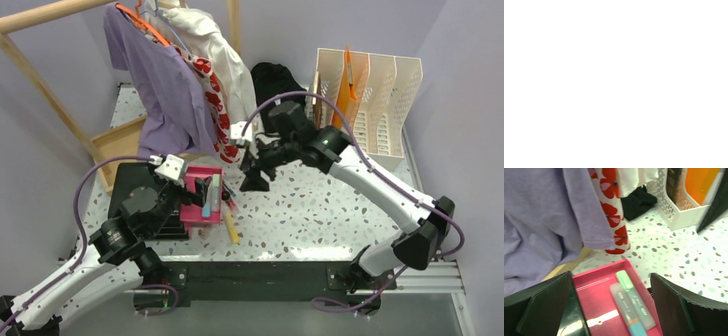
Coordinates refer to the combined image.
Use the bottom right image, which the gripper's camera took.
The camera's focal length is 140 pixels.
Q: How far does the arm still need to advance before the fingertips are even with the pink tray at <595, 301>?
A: 2.1 cm.
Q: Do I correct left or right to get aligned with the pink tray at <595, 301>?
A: left
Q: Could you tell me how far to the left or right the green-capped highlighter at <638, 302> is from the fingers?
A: Looks like 4.5 cm to the right.
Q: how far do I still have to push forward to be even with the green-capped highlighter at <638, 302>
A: Something like 1.5 cm.
